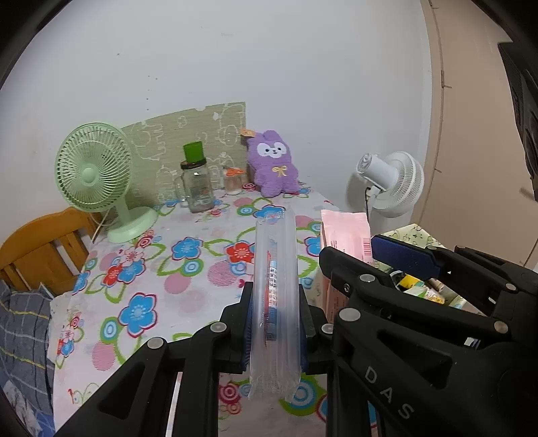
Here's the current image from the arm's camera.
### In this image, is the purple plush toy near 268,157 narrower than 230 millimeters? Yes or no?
Yes.

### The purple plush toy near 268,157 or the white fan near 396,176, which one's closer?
Going with the purple plush toy.

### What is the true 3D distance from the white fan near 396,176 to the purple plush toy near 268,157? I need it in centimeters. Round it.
I get 52 centimeters.

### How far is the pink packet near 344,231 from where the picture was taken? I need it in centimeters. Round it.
It's about 14 centimeters away.

